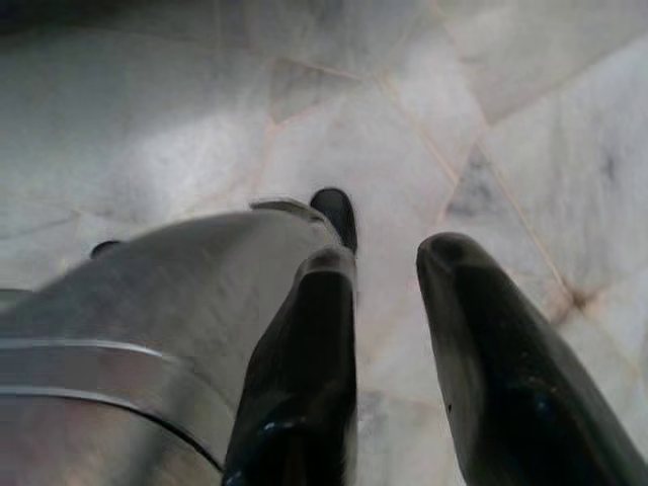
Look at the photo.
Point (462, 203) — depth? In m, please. About 0.632 m
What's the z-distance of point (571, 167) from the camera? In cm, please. About 63.5 cm
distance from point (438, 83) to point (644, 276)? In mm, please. About 458 mm
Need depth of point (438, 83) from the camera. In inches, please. About 24.3 in
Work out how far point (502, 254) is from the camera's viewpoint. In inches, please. About 25.3 in
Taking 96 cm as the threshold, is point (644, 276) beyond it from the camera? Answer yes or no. No
